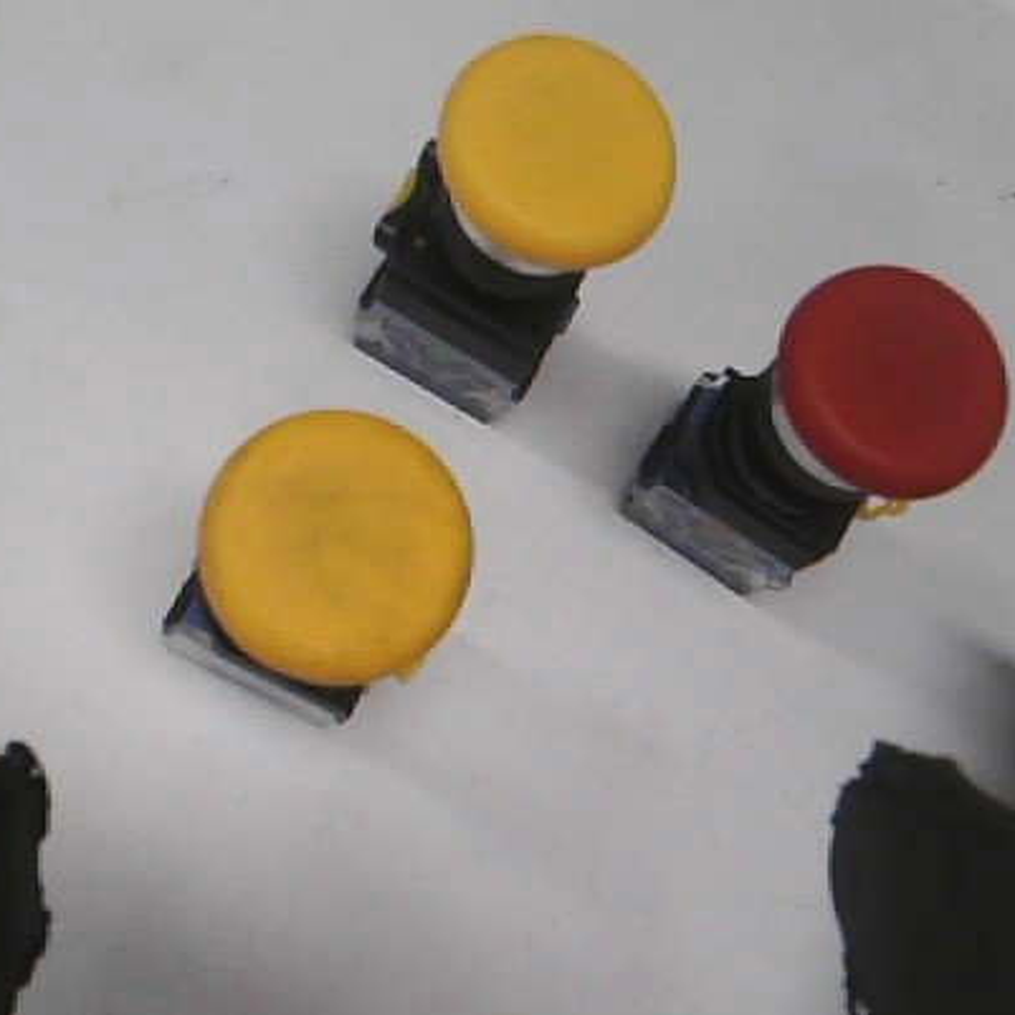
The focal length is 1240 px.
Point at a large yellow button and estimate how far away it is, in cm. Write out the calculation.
Pixel: (335, 550)
Endpoints: (336, 411), (336, 684)
Size in pixels = 684 − 411 = 273 px
Physical size ≈ 3.8 cm
Depth = focal length × physical size / size in pixels = 1240 × 3.8 / 273 = 17.3 cm
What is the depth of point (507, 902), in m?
0.24
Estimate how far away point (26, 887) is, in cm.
10.9
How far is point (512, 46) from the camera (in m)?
0.19
